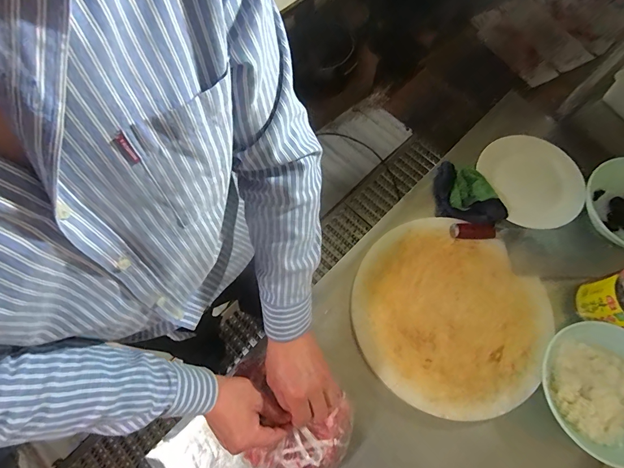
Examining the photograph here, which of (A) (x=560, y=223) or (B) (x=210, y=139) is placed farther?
(A) (x=560, y=223)

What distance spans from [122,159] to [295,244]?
224 mm

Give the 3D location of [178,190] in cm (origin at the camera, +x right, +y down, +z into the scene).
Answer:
(-10.9, -3.6, 27.5)

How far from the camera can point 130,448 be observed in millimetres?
1226

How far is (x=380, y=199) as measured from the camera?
1635 mm

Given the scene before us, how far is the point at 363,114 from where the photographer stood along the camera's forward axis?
1813 mm

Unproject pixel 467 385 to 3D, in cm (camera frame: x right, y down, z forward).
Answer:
(28.9, 28.0, 61.2)

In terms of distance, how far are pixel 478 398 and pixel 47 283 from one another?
66.7cm

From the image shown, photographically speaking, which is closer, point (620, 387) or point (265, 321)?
point (265, 321)

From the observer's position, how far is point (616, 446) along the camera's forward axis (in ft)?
1.769

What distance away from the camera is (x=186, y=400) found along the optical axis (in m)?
0.416

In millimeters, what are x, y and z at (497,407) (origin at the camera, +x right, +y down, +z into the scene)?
(333, 311, 594)

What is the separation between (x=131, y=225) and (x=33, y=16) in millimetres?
158

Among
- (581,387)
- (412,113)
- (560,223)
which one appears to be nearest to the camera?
(581,387)

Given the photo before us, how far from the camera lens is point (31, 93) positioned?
0.162 metres

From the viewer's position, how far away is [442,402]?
59.9cm

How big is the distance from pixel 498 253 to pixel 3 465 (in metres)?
1.681

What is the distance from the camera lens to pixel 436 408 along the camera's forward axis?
23.40 inches

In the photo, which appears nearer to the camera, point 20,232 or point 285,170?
point 20,232

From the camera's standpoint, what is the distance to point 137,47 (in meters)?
0.201

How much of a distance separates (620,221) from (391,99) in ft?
4.161

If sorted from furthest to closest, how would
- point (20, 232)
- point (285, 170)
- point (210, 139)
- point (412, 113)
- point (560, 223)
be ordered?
point (412, 113) → point (560, 223) → point (285, 170) → point (210, 139) → point (20, 232)

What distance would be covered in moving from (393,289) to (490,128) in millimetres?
1025
